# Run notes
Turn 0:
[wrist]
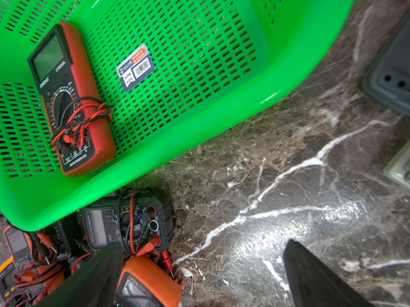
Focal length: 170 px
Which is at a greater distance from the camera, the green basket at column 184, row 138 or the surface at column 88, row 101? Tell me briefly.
Farther: the surface at column 88, row 101
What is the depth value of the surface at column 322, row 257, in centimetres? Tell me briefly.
Close to 18.0cm.
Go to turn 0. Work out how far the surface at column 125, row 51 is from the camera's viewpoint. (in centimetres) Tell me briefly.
About 22.6cm from the camera.
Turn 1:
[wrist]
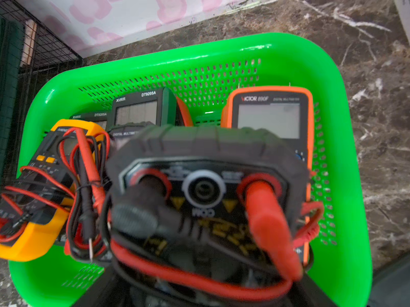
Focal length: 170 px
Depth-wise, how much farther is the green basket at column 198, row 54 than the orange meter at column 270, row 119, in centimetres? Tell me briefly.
The green basket at column 198, row 54 is farther by 2.7cm.
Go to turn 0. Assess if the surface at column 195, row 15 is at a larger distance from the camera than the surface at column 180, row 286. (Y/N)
N
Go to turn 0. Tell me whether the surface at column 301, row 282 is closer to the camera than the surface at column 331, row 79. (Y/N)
Y
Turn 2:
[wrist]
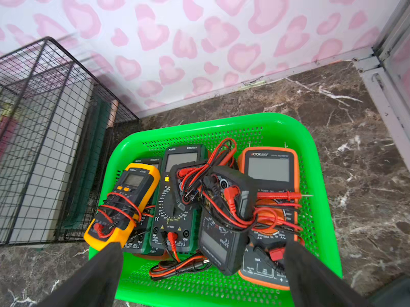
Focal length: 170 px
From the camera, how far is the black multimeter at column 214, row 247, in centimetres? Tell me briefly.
Depth: 22.2cm.
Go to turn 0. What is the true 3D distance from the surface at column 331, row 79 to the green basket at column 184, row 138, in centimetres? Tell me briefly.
That's roughly 15.1cm.
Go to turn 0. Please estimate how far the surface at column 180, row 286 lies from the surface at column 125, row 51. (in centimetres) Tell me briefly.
My estimate is 30.2cm.
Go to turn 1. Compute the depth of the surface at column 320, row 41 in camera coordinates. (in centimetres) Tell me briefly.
Somewhere near 26.6cm.
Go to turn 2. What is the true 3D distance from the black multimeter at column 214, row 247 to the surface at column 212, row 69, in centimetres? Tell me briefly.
approx 36.3cm
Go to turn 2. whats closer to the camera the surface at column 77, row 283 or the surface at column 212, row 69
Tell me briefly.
The surface at column 77, row 283, it seems.
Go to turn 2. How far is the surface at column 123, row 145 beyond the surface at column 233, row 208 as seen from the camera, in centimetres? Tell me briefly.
by 17.3cm
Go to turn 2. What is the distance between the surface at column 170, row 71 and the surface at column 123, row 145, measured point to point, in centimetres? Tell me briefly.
Close to 20.2cm.
